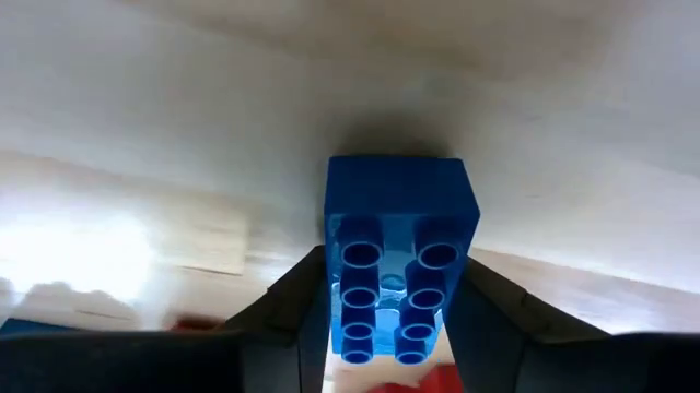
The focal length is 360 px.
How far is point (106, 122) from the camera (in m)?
0.08
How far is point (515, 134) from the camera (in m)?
0.09
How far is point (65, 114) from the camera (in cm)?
8.2
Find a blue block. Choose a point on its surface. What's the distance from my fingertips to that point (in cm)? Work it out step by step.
Where the fingertips would meet: pixel (386, 261), depth ~ 11.0 cm
Blue block: pixel (401, 209), depth ~ 6.9 cm
Ahead = object depth - fingertip depth = 6.9 - 11.0 = -4.1 cm
Right of the fingertips ~ -0.1 cm
Down from the fingertips ~ -1.7 cm
Straight-line distance = sqrt(ahead**2 + right**2 + down**2) = sqrt((-4.1)**2 + (-0.1)**2 + (-1.7)**2) = 4.4 cm
